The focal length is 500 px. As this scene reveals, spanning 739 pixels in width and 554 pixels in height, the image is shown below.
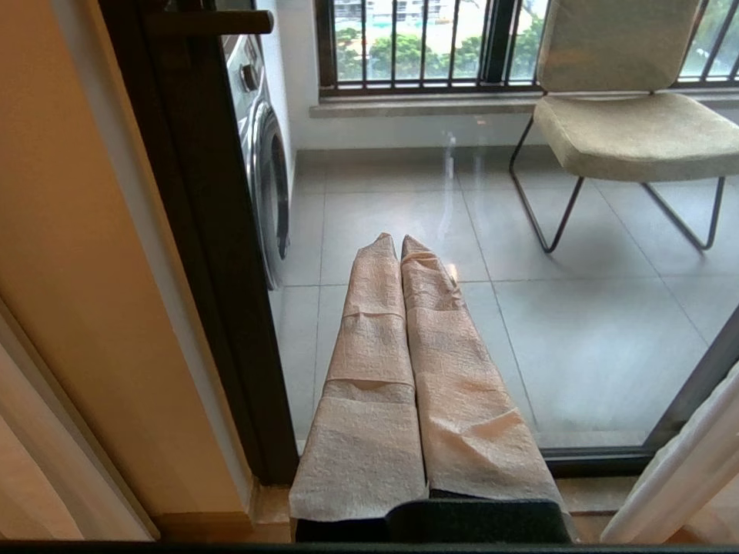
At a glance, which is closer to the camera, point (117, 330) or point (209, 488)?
point (117, 330)

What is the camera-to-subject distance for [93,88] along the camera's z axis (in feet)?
1.608

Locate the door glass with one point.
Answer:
(593, 332)

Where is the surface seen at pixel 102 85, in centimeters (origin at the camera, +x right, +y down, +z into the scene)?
(-27.2, -19.6, 50.5)

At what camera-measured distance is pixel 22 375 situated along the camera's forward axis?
0.624 metres

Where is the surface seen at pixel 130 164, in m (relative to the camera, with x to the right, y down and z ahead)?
(-0.272, -0.128, 0.564)

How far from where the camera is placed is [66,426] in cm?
70.6

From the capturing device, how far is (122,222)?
0.575 m

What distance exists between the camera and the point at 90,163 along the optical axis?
1.715 ft

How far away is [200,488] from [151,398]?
0.291 metres

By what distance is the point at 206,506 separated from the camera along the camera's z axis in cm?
101.8

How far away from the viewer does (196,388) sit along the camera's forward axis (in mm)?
780

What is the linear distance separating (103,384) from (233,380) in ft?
0.692

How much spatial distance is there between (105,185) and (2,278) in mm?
209

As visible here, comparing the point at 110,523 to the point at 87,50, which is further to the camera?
the point at 110,523

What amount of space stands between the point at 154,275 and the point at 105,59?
9.97 inches

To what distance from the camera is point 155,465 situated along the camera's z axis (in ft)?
2.971

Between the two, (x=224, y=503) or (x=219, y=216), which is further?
(x=224, y=503)
